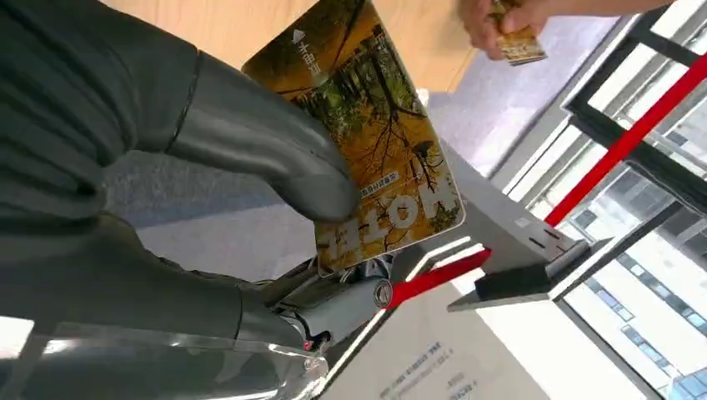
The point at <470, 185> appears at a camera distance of 112 cm.
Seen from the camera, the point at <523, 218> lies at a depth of 107 cm.
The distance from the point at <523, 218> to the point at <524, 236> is 8 cm.
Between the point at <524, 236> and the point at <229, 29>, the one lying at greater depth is the point at <524, 236>.
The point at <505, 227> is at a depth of 102 cm.
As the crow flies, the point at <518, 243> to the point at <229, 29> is 94 cm.
